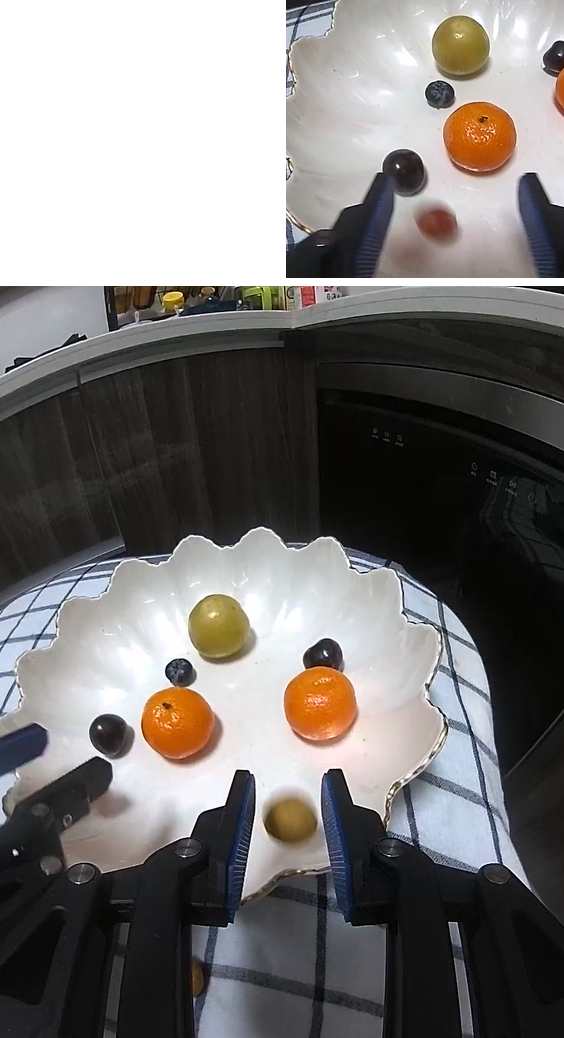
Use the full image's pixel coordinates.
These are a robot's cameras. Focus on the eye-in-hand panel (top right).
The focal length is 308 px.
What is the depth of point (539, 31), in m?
0.277
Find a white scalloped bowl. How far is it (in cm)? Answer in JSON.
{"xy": [339, 82], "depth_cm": 23.0}
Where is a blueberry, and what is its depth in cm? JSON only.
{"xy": [439, 93], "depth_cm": 23.6}
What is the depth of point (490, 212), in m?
0.187
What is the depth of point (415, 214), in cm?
18.4
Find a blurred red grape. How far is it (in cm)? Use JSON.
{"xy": [438, 223], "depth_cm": 18.0}
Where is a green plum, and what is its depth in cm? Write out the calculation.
Position in the image: (461, 45)
Edges: (454, 15), (466, 76)
Span in the image = √((466 − 454)² + (76 − 15)²) = 62 px
Physical span ≈ 5.1 cm
Distance = focal length × physical span / span in the image = 308 × 5.1 / 62 = 25.3 cm
